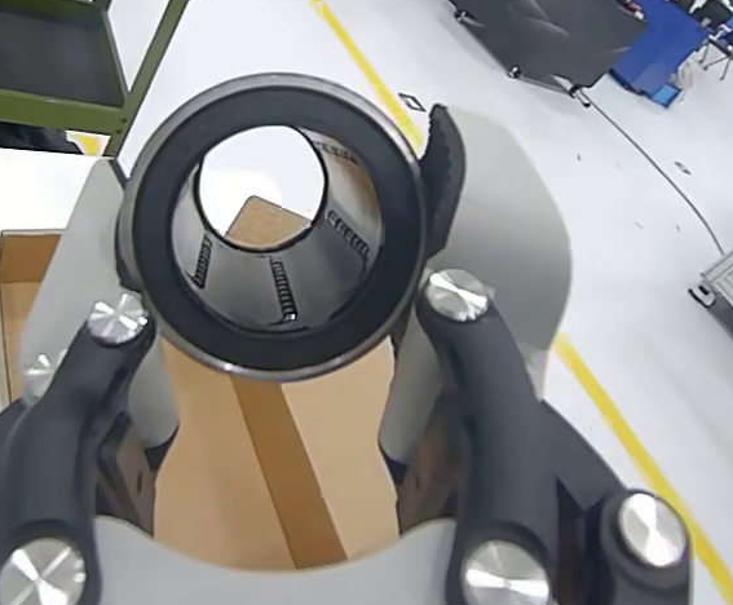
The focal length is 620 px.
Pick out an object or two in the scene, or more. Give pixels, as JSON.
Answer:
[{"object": "hollow sleeve", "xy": [285, 350]}]

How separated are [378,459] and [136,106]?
0.719 m

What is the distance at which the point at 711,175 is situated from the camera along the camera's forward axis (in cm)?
505.6

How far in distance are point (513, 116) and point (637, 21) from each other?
143.5 centimetres

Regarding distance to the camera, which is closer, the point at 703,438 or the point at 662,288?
the point at 703,438

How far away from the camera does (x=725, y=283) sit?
2993mm

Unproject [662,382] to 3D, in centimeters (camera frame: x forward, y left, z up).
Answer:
(238.8, -103.9, -27.3)

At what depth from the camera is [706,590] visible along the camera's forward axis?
1.842 metres

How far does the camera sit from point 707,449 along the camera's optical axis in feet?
7.505

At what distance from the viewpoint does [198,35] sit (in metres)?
2.070

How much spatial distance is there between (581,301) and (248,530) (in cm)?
208.3

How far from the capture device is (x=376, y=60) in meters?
2.808

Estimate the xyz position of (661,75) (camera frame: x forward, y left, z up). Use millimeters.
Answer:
(5521, -2670, 2023)

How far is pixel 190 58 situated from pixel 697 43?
5.068m

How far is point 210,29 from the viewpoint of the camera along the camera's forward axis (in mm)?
2135

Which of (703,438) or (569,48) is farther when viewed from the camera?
(569,48)

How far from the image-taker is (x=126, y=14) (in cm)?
194.6

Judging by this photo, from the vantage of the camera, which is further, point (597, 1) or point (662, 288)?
point (597, 1)
